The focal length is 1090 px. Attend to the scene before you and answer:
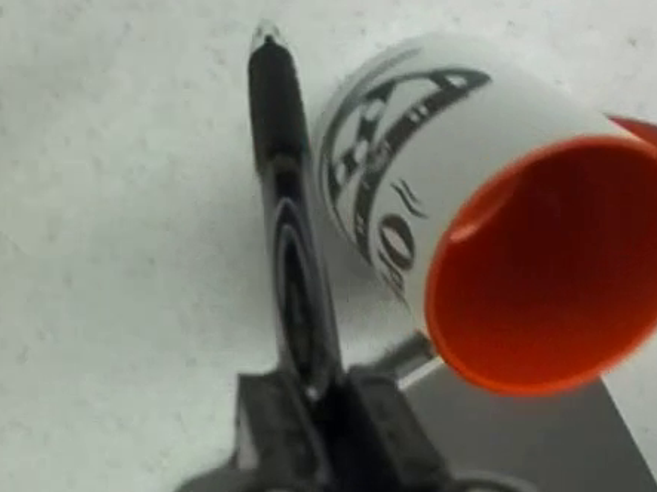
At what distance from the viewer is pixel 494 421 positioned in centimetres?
45.9

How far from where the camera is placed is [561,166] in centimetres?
37.7

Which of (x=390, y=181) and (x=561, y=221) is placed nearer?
(x=390, y=181)

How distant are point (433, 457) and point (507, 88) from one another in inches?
8.67

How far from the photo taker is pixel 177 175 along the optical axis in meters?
0.383

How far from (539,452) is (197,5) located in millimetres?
236

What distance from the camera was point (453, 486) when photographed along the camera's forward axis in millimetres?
135

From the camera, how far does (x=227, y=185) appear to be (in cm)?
39.1

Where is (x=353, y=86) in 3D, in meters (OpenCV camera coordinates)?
(0.007, -0.054, 0.385)

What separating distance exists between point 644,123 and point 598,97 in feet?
0.079

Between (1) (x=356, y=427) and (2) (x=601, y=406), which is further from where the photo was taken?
(2) (x=601, y=406)

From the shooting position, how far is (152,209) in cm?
38.5

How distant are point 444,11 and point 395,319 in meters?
0.120

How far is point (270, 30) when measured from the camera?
37.1cm

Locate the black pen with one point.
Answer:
(285, 181)

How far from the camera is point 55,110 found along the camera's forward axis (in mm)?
357

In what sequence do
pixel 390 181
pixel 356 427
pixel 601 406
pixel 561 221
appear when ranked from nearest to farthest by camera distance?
pixel 356 427 → pixel 390 181 → pixel 561 221 → pixel 601 406

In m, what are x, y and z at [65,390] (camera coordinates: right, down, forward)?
(-0.100, 0.055, 0.405)
